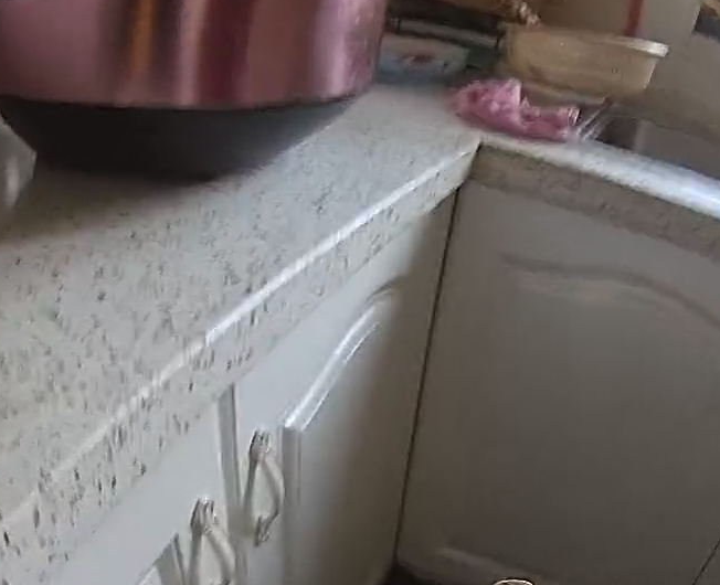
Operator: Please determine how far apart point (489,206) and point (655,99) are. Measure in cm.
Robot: about 57.8 centimetres
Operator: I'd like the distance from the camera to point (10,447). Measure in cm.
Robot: about 24.6 centimetres
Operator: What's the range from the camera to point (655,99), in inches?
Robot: about 43.7 inches
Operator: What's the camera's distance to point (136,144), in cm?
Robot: about 46.0 centimetres
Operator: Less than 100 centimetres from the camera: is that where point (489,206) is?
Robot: yes
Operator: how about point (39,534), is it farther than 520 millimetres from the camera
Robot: no
